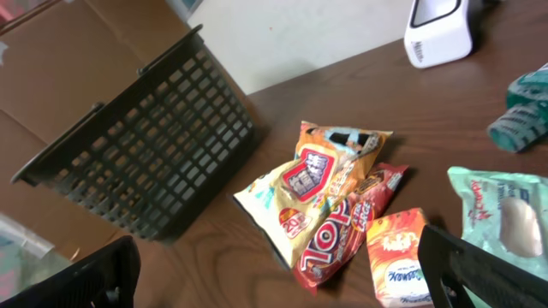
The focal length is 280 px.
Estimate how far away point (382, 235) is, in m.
0.25
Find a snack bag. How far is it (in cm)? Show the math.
Pixel: (337, 239)
Edges: (303, 286), (392, 167)
Apparent size = sqrt((392 - 303)**2 + (286 - 167)**2) = 149 px
Actual size ~ 16.0 cm
Depth = focal length * actual size / apparent size = 280 * 16.0 / 149 = 30.1 cm
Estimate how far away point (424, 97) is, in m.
0.40
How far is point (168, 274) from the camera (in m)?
0.48
